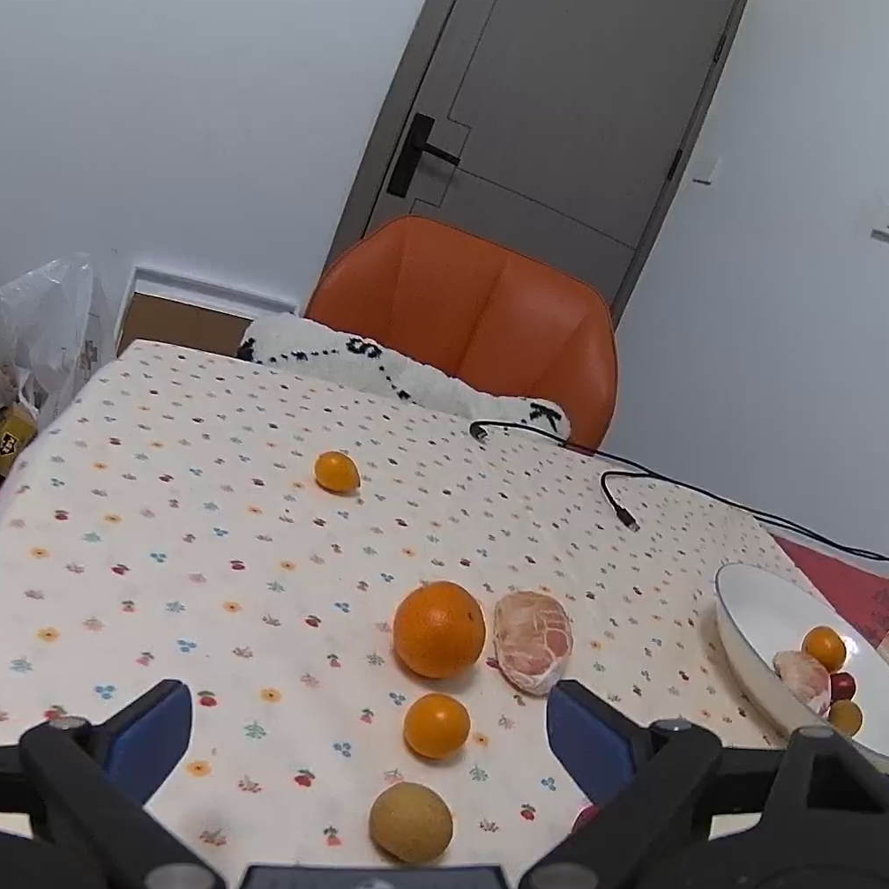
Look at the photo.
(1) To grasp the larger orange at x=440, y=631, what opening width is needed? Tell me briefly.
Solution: The breadth of the larger orange at x=440, y=631 is about 4 cm.
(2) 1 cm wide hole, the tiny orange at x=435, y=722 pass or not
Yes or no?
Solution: No
